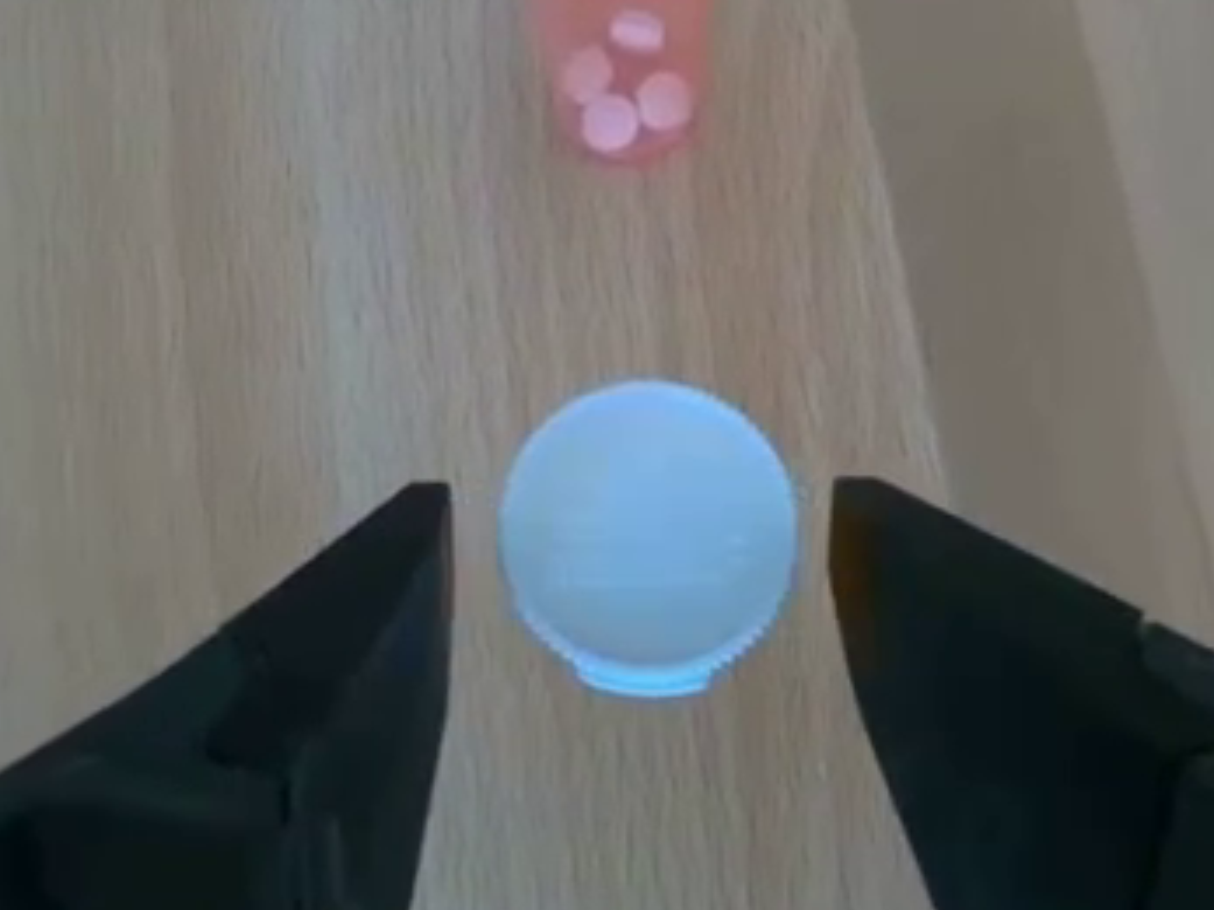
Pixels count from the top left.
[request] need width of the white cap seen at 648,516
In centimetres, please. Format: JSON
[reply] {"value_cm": 2.6}
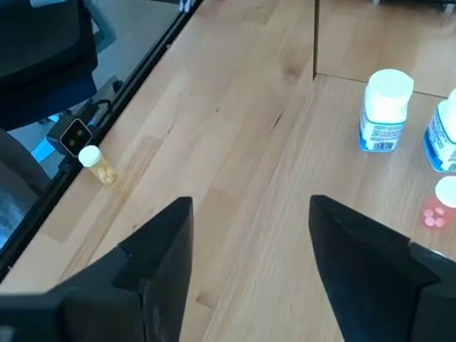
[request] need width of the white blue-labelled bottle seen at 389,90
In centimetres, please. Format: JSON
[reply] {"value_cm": 3.9}
